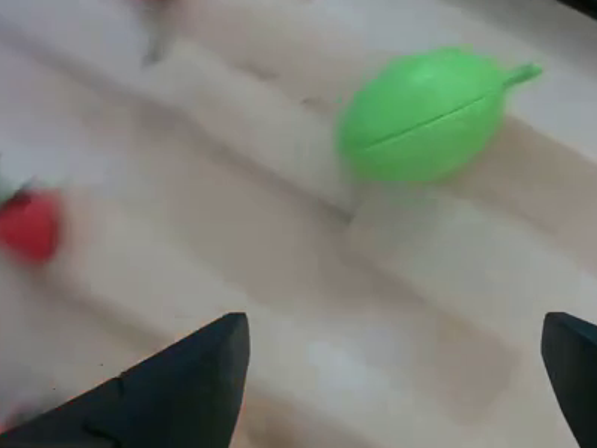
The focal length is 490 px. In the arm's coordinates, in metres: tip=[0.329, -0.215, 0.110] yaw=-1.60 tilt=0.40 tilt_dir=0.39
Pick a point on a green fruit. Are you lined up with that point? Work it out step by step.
Green fruit: at (421, 117)
Going straight down, the gripper lands at: (429, 293)
Gap right in the image ≈ -0.002 m
Gap up in the image ≈ 0.069 m
Image right, in the arm's axes = (cos(yaw), sin(yaw)) = (cos(-1.60), sin(-1.60)) = (-0.029, -1.000)
Image up, in the arm's axes = (-sin(yaw), cos(yaw)) = (1.000, -0.029)
Move = gap right · image right + gap up · image up = -0.002 · (-0.029, -1.000) + 0.069 · (1.000, -0.029) = (0.069, 0.000) m
Target = tip + move = (0.329, -0.215) + (0.069, 0.000) = (0.398, -0.215) m
Distance to move = √(0.069² + 0.000²) = 0.069 m
Lined up (within 0.02 m)? 0.069 ≥ 0.02, so no
